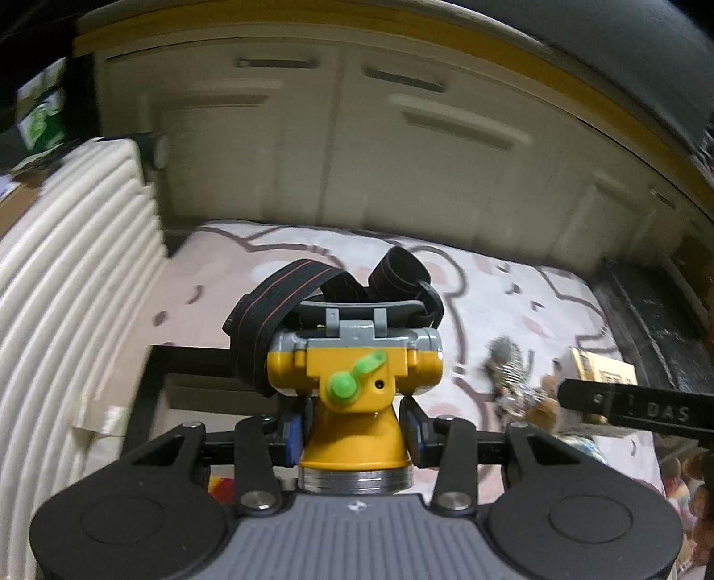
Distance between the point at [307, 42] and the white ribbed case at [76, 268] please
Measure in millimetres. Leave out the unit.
364
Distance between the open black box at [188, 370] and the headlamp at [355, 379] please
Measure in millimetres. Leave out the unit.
237
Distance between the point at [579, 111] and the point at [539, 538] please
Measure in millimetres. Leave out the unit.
502
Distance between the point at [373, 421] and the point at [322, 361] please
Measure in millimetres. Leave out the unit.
26
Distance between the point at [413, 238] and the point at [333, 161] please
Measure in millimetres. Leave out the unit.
175
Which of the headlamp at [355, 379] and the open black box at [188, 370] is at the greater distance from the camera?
open black box
